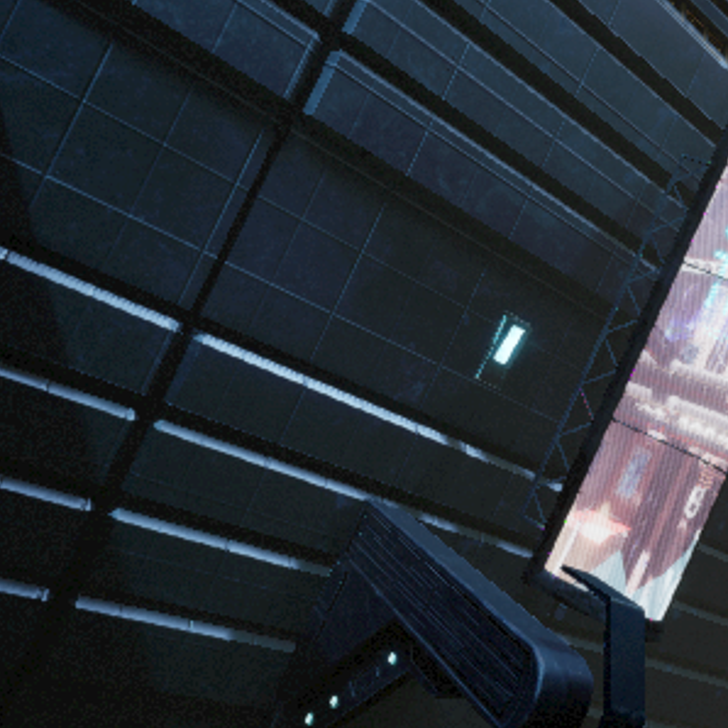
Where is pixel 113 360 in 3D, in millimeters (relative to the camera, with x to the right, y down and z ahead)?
(-2290, -46, 7688)

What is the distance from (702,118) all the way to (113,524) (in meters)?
8.60

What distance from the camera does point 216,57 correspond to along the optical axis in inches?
295

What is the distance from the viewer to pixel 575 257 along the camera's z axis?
9.44 m

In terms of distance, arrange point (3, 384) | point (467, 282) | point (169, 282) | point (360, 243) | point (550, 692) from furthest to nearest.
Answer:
point (467, 282) → point (360, 243) → point (169, 282) → point (3, 384) → point (550, 692)

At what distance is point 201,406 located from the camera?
808 centimetres

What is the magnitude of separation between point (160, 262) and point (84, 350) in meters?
1.08

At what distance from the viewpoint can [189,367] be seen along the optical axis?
26.2 ft

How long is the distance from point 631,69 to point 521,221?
256 centimetres

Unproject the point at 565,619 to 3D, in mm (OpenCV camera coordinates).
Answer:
(2804, 3497, 10517)

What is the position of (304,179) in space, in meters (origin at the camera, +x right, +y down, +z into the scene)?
(-0.58, -1.92, 8.23)

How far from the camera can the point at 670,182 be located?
9712 mm

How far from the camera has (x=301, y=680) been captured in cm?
859

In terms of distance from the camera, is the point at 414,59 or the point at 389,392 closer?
the point at 414,59

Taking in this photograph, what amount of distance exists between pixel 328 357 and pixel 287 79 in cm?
290

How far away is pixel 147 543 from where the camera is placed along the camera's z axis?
26.7 ft

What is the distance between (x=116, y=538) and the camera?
8028mm

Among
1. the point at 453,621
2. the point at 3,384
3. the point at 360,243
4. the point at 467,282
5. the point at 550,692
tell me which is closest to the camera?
the point at 550,692

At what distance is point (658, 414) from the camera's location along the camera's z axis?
10.8 metres

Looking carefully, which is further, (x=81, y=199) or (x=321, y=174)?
(x=321, y=174)

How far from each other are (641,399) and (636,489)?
1329mm

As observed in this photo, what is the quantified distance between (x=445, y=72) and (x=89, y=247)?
13.3ft

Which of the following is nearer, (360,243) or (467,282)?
(360,243)
